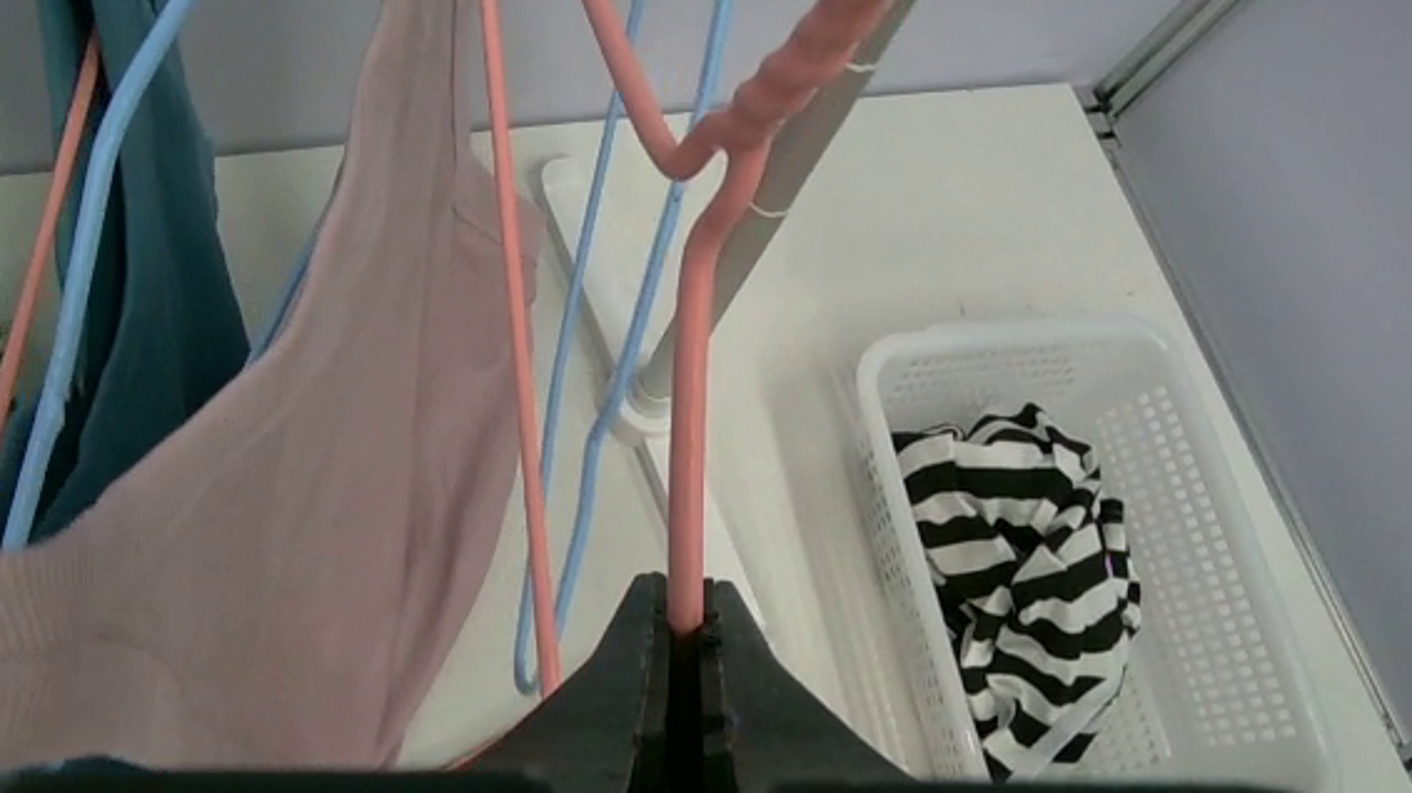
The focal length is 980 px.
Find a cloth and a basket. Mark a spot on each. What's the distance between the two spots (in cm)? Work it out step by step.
Cloth: at (1029, 549), depth ≈ 60.0 cm
Basket: at (1216, 706), depth ≈ 66.9 cm
Offset across the image ≈ 19.3 cm
Depth offset = 66.9 - 60.0 = 6.9 cm
Distance = sqrt(offset across the image^2 + depth offset^2) = sqrt(19.3^2 + 6.9^2) = 20.5 cm
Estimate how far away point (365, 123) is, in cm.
27.2
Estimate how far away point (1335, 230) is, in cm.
79.4
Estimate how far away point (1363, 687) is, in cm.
78.4
